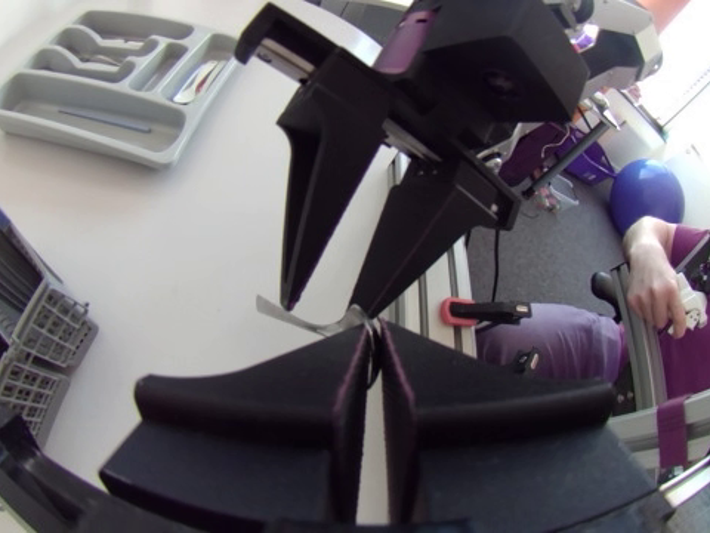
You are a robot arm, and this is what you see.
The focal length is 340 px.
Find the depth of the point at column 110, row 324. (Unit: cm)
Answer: 24.9 cm
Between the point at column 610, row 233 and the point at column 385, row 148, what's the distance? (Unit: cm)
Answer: 248.6 cm
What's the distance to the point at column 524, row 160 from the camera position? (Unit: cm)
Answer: 150.7 cm
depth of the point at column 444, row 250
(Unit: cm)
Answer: 14.4 cm
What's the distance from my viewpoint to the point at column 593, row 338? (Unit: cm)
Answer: 58.9 cm
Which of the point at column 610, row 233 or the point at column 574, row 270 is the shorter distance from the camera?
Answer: The point at column 574, row 270
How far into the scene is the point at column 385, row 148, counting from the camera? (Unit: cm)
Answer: 46.6 cm
